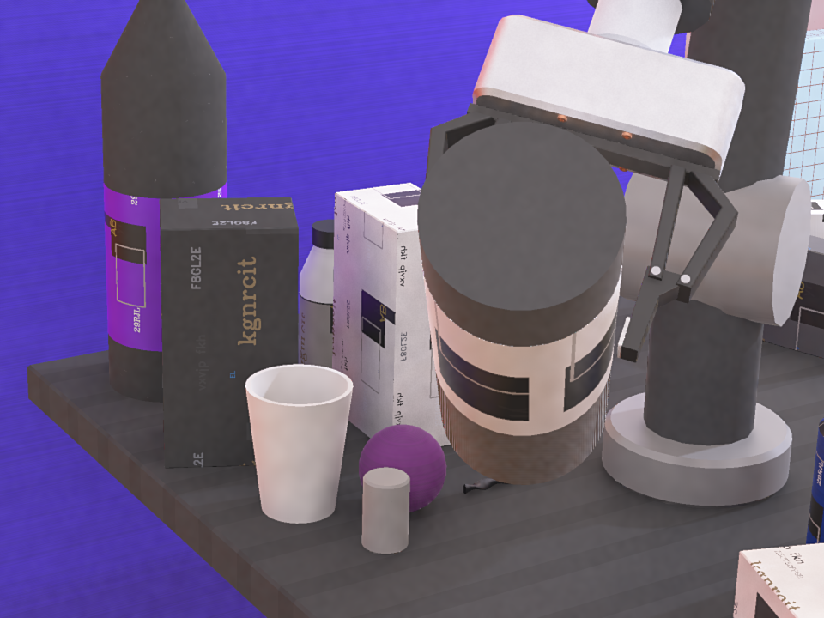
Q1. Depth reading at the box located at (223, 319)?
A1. ~1.28 meters

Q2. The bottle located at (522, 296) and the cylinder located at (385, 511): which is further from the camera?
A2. the cylinder

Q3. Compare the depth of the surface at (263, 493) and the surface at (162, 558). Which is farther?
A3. the surface at (162, 558)

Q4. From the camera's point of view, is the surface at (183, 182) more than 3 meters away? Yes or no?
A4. no

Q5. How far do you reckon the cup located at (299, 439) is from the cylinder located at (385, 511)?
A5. ~0.07 meters

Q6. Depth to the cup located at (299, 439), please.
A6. ~1.22 meters

